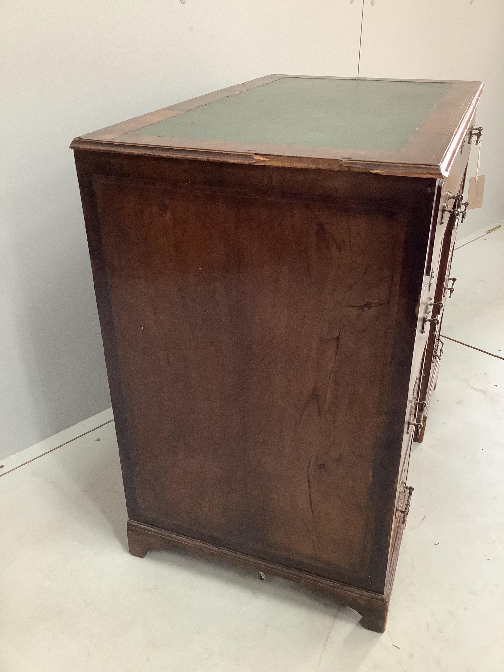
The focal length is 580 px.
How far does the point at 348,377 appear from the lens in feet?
3.17

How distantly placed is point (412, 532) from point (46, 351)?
3.53 feet

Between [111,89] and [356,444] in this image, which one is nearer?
[356,444]

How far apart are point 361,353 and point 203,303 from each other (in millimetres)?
282

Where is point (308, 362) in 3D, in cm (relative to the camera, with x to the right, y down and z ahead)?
(9, 5, 98)

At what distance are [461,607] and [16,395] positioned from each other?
1222mm

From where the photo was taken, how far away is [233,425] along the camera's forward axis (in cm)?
111

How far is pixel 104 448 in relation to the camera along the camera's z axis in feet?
5.54

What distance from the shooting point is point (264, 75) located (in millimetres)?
1871

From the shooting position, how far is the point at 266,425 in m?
1.08

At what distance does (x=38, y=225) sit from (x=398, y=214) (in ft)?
3.33

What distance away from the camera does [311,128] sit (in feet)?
3.32

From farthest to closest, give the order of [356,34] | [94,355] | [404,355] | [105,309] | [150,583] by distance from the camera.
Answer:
[356,34] → [94,355] → [150,583] → [105,309] → [404,355]

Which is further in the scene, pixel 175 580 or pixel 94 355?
pixel 94 355

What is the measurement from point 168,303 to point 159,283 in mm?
40

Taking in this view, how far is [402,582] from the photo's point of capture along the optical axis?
1.29 metres

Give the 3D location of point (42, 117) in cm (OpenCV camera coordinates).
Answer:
(-50, -53, 140)

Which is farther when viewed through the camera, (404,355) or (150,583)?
(150,583)

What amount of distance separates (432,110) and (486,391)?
1.07 meters

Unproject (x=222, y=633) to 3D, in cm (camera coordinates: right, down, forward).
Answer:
(-6, 60, 118)

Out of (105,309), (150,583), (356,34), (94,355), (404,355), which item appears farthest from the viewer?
(356,34)

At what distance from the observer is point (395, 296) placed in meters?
0.87

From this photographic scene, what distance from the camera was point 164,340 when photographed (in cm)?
108
